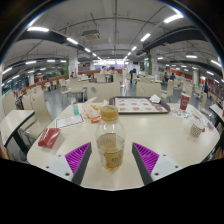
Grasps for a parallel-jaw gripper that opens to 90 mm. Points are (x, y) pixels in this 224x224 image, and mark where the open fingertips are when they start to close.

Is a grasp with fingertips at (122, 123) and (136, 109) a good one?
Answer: No

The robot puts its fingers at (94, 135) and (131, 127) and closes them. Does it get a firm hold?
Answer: No

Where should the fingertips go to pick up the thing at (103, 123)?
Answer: [[92, 127], [128, 126]]

